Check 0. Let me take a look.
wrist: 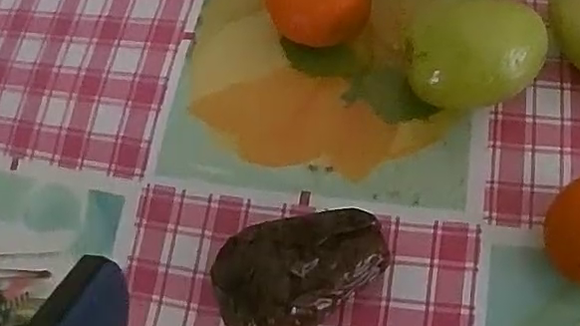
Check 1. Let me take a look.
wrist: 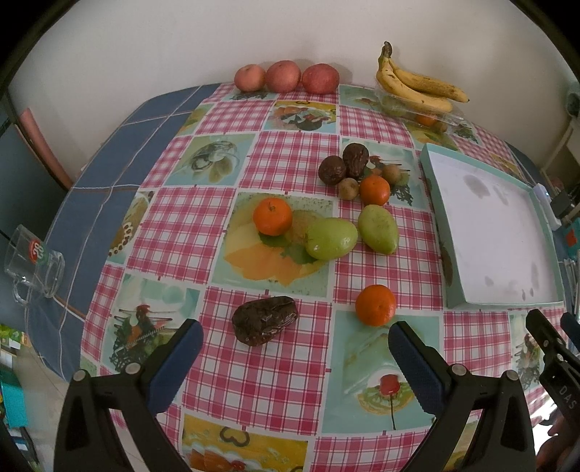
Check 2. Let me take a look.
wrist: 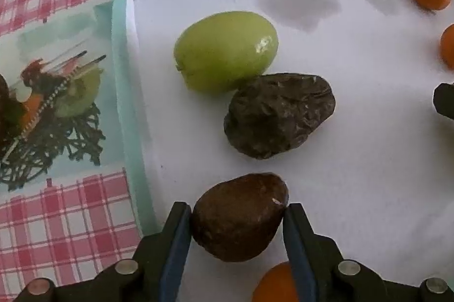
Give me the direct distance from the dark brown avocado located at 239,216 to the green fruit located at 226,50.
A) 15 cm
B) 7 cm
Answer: B)
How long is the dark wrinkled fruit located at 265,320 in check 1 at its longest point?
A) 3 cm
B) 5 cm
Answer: B)
